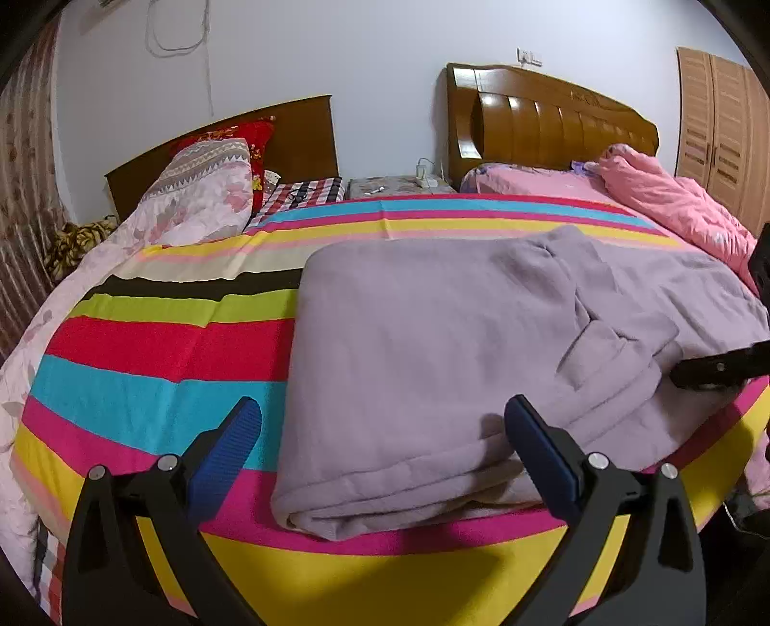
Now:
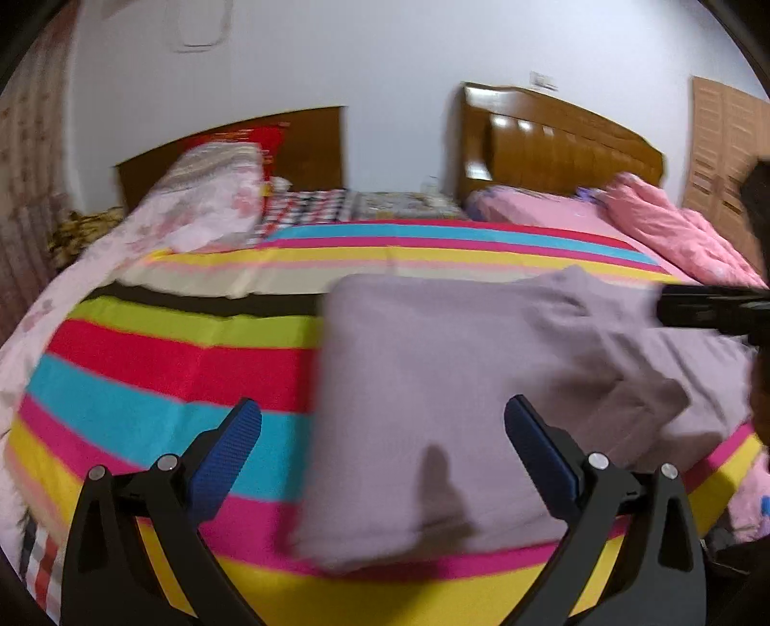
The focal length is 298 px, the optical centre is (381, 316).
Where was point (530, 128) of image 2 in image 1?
[517, 105]
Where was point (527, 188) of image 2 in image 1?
[519, 164]
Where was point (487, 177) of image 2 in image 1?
[478, 155]
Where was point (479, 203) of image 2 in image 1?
[470, 181]
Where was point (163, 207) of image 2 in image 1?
[156, 209]
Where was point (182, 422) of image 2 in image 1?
[176, 398]
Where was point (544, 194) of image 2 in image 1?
[537, 169]
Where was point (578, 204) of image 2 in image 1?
[572, 177]
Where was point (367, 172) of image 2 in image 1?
[357, 159]
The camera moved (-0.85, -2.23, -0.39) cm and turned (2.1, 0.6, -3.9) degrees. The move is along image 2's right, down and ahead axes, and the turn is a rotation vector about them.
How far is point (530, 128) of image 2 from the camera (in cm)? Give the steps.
Match in image 1: (517, 105)
Lens distortion: too large to triangulate
Estimated depth ≈ 120.3 cm
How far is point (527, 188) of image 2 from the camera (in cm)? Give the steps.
Match in image 1: (519, 164)
Lens distortion: too large to triangulate
Estimated depth ≈ 135.7 cm
